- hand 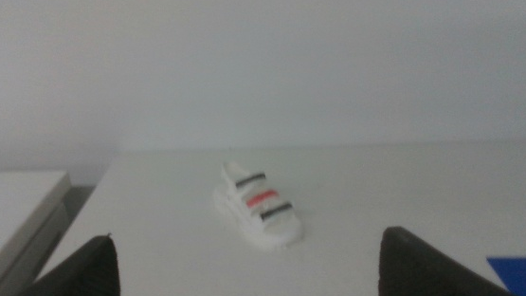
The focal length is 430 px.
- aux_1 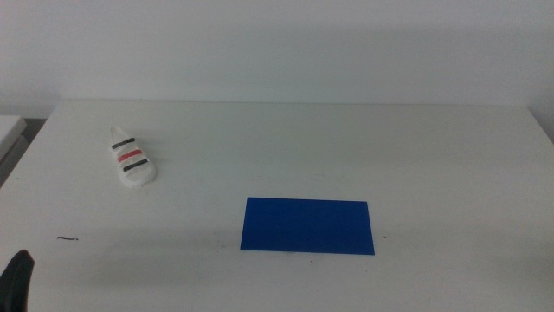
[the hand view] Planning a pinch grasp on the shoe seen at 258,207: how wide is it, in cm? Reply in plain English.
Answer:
Something like 5.7 cm.
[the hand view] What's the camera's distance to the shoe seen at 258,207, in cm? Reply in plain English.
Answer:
It's about 43.5 cm away.
